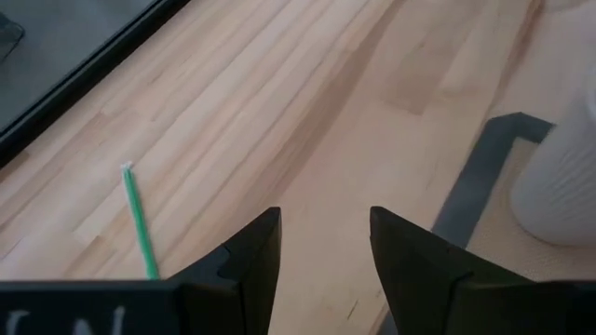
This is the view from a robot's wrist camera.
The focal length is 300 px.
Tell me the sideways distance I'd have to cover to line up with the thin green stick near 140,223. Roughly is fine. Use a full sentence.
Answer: Measured left/right from the fingertips, the thin green stick near 140,223 sits 146 millimetres to the left.
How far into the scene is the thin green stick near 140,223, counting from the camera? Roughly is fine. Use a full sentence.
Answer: Along the camera's viewing axis, the thin green stick near 140,223 is 253 millimetres out.
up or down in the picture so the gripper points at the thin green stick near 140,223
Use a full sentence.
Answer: As shown by the wrist cam, the gripper reaches the thin green stick near 140,223 in aim by moving down.
